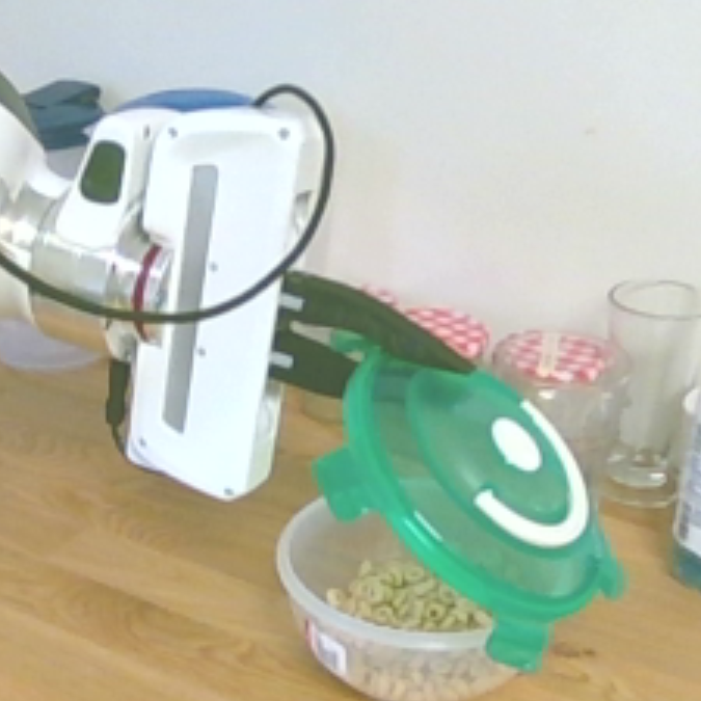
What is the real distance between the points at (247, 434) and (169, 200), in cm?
12.4
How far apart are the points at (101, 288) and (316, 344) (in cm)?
11.0
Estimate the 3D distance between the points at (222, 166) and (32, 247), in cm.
11.1
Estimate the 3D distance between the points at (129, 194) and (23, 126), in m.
0.061
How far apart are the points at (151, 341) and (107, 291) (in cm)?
3.7
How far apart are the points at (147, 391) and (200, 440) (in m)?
0.039
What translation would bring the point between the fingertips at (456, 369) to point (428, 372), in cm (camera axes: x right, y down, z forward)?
-1.4, 0.2, -0.1
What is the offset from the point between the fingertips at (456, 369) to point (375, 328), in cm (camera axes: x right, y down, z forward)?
-3.9, -1.9, -0.2
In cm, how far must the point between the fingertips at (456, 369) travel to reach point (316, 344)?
7.0
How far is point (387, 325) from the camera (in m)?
0.582
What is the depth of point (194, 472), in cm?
64.7
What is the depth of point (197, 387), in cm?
62.9
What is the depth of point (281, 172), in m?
0.570
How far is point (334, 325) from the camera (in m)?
0.592
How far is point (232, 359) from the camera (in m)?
0.614
